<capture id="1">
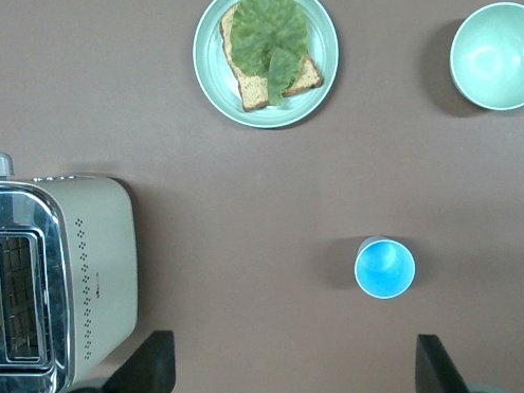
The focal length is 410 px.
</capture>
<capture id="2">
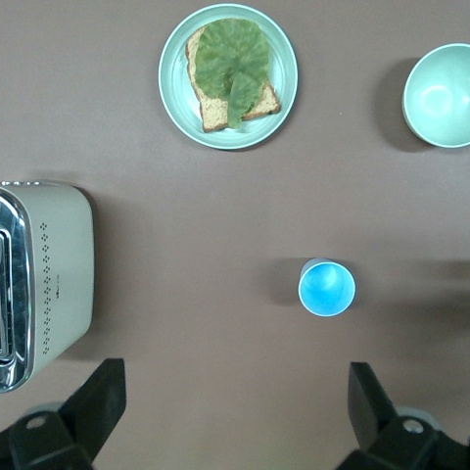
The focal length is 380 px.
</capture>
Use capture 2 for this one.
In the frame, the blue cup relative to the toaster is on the right.
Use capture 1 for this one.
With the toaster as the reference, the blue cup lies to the right in the picture.
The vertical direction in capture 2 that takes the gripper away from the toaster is down.
